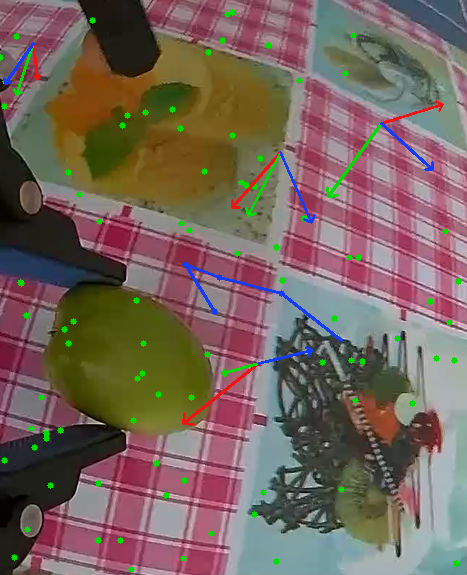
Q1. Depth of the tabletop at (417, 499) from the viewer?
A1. 155 millimeters

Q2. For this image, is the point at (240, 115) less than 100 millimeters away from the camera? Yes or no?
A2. No

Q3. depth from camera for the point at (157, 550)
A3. 121 millimeters

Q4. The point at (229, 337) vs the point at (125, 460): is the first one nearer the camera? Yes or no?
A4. No

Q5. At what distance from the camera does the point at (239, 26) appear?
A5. 228 millimeters

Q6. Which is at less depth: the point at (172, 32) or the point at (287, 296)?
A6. The point at (287, 296)

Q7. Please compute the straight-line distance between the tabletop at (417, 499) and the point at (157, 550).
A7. 107 millimeters

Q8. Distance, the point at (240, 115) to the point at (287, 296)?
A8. 91 millimeters

